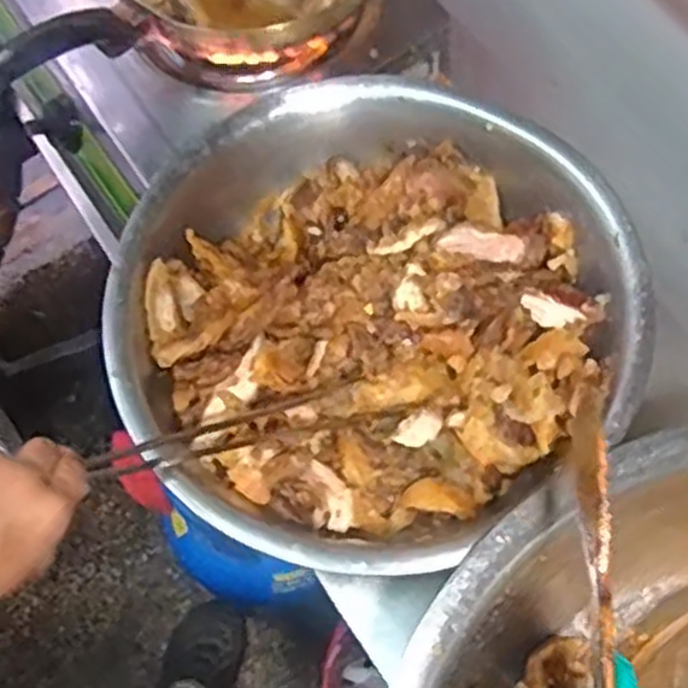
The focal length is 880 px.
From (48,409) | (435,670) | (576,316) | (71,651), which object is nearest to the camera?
(435,670)

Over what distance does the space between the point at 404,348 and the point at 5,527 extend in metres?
0.337

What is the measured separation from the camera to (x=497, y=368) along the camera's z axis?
0.692m

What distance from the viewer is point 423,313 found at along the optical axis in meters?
0.697

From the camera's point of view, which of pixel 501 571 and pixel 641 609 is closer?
pixel 501 571

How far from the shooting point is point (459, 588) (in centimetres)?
58.3

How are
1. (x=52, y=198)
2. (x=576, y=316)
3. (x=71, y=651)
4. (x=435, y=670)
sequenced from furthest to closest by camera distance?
(x=52, y=198), (x=71, y=651), (x=576, y=316), (x=435, y=670)

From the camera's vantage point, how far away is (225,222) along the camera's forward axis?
823 millimetres

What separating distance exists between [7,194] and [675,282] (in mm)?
784

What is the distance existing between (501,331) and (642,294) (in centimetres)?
11.3

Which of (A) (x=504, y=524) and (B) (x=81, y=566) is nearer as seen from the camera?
(A) (x=504, y=524)

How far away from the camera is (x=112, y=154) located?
0.901m

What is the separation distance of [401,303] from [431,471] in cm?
14.2

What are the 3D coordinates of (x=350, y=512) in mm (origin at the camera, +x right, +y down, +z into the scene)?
(5, 133, 690)

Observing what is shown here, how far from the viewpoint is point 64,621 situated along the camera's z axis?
5.125 feet

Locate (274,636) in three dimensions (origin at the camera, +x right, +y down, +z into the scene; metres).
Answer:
(-0.120, 0.504, 1.498)

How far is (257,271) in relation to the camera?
742 mm

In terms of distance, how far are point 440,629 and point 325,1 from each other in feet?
1.693

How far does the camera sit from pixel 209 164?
76.7cm

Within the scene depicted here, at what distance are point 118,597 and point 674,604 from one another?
3.662ft

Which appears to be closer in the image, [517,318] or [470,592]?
[470,592]

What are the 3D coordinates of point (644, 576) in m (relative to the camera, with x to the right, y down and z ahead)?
(0.249, 0.193, 0.714)

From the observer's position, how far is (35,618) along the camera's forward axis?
5.115ft
